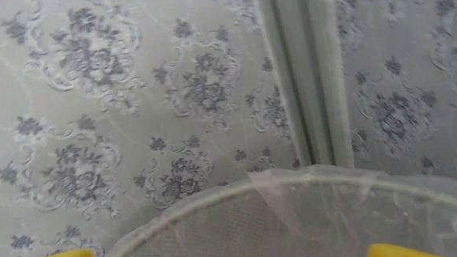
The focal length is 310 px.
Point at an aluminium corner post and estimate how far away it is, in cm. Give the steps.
Pixel: (305, 57)
Endpoints: (273, 64), (340, 56)
Size in the image = √((340 − 273)² + (64 − 56)²) = 67 px
Real size ≈ 5.5 cm
Depth = focal length × real size ÷ size in the image = 310 × 5.5 ÷ 67 = 25.4 cm
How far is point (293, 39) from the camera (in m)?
0.24
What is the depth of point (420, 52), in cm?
19.0
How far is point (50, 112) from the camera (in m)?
0.19
